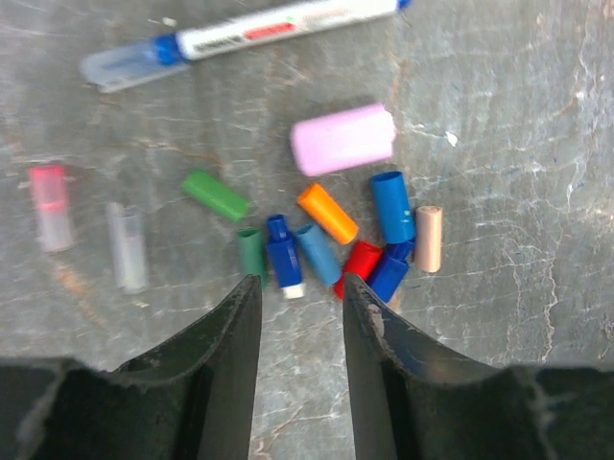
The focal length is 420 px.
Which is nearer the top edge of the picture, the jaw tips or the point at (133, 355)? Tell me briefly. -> The jaw tips are closer to the top edge than the point at (133, 355).
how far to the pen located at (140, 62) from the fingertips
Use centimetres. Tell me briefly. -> Something like 11.1 cm.
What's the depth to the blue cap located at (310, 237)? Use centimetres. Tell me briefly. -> I'd estimate 19.3 cm.
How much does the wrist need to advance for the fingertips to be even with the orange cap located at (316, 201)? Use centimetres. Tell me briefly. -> Around 4.9 cm forward.
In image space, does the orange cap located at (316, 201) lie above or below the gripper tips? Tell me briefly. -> In the photo, the orange cap located at (316, 201) is above the gripper tips.
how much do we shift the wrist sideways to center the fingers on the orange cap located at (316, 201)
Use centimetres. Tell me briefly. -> Estimate: 0.7 cm right.
